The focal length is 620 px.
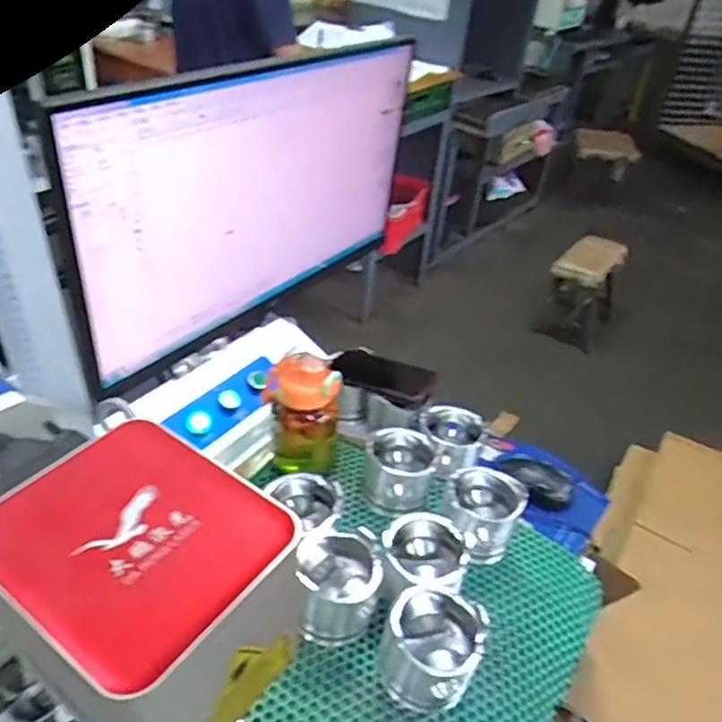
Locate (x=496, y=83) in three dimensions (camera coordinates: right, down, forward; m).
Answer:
(0.551, -1.126, 2.506)

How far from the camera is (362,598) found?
2.076 ft

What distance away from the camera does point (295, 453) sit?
84.2cm

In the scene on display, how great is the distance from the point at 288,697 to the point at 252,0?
1.694 metres

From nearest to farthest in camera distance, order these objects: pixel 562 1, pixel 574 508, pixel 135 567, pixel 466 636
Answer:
pixel 135 567 → pixel 466 636 → pixel 574 508 → pixel 562 1

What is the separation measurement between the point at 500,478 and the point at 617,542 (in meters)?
1.027

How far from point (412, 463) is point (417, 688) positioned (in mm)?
292

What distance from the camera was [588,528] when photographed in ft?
2.776

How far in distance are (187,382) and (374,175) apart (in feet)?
1.365

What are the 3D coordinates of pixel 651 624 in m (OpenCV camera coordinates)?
(0.681, 0.618, 1.446)

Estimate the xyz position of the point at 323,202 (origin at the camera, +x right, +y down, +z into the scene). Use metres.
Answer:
(-0.046, -0.195, 0.762)

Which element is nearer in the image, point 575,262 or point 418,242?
point 575,262

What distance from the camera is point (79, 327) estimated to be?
0.546m

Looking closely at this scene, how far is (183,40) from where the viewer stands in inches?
71.87

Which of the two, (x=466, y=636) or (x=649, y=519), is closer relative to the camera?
(x=466, y=636)

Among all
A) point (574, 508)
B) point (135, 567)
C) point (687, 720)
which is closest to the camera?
point (135, 567)

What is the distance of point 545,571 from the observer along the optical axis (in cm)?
76.2

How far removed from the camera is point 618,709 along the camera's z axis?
1.378m

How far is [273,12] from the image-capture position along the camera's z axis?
1.680 meters

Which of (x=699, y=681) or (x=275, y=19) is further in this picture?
(x=275, y=19)

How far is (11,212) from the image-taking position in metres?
0.453

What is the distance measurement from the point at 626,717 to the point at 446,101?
6.336ft

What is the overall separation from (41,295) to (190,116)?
196 mm
